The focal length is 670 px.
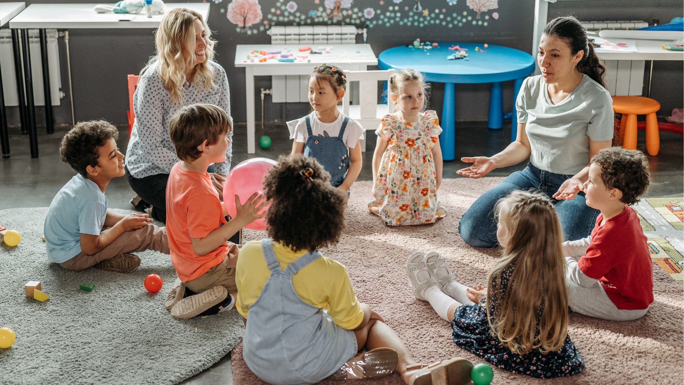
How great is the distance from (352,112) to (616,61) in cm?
207

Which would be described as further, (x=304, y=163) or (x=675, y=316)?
(x=675, y=316)

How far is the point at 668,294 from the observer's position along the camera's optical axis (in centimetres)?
265

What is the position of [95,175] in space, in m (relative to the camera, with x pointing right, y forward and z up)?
(-0.99, 2.68, 0.07)

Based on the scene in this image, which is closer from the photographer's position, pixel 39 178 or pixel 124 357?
pixel 124 357

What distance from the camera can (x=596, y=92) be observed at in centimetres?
283

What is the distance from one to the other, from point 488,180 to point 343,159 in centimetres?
108

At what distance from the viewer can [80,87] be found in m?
4.86

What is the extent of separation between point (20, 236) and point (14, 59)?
72.3 inches

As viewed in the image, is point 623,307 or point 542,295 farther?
point 623,307

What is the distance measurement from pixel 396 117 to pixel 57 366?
190cm

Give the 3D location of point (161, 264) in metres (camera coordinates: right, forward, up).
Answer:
(-0.78, 2.87, -0.31)

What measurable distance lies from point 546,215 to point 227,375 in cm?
113

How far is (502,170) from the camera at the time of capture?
4148 millimetres

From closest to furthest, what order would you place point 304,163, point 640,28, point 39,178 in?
point 304,163 → point 39,178 → point 640,28

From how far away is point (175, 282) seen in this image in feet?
8.54

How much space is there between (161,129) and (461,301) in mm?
1602

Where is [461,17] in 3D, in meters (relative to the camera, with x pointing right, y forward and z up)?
(0.89, 4.96, 1.30)

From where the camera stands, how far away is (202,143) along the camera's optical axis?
91.9 inches

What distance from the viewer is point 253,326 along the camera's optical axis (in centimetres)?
195

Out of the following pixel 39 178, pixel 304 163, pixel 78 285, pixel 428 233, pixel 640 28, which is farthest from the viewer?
pixel 640 28

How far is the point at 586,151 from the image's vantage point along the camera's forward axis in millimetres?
2898

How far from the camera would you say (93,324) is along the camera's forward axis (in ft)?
7.91
